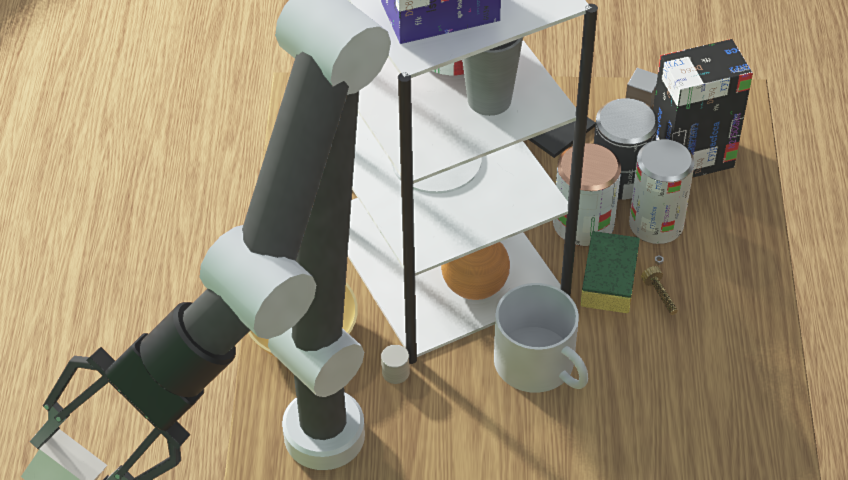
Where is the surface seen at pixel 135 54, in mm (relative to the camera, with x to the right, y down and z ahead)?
(-556, -358, 3294)

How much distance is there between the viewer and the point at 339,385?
1.759 meters

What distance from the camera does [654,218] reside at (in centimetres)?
201.5

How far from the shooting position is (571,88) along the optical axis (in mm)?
2221

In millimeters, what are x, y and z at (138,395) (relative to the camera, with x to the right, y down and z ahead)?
(-250, 136, 1494)

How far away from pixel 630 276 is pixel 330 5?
0.670m

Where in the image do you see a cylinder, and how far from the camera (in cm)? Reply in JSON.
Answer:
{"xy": [395, 364], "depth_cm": 190.7}

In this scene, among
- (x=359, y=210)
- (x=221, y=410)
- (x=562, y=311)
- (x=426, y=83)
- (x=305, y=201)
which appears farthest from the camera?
(x=221, y=410)

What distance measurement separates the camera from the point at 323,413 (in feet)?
5.917

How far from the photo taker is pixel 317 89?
1.433 m

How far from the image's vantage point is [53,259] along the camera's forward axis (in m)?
2.976

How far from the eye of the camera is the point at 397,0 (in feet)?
5.201

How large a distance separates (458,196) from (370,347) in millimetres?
208

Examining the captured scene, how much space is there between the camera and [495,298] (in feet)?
6.559

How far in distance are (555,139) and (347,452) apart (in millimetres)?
534

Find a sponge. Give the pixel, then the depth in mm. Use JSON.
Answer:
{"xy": [610, 272], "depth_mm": 1982}

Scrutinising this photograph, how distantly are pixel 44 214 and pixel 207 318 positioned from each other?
167.4cm

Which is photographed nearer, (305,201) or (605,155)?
(305,201)

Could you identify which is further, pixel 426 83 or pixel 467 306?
pixel 467 306
